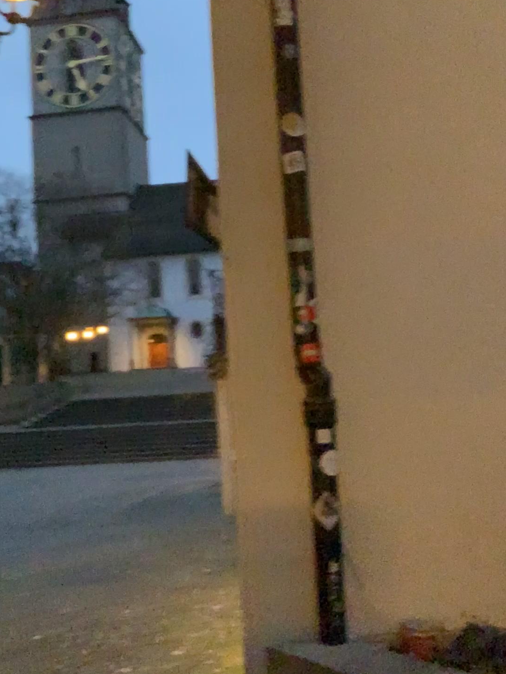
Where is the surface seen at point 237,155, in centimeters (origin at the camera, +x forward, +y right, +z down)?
(288, -6, -70)

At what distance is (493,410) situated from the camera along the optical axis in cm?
279

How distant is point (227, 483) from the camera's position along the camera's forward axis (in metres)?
2.84

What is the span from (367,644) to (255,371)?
105cm

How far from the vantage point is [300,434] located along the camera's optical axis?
111 inches

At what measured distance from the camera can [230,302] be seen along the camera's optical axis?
9.47 feet

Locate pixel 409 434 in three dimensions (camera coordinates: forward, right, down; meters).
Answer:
(2.82, 0.58, 0.37)

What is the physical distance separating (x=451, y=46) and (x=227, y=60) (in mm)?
865

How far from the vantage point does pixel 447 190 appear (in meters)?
2.84

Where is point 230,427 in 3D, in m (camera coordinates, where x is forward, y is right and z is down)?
(2.83, -0.08, 0.34)

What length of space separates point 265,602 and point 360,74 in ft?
6.69

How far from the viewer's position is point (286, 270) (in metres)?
2.81

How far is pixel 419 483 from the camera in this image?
9.22 ft

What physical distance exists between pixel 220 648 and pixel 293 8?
3593 mm

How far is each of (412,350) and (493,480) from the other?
555 mm

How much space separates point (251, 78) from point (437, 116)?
0.73m

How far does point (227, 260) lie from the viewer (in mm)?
2901

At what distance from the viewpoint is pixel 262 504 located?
2.81 metres
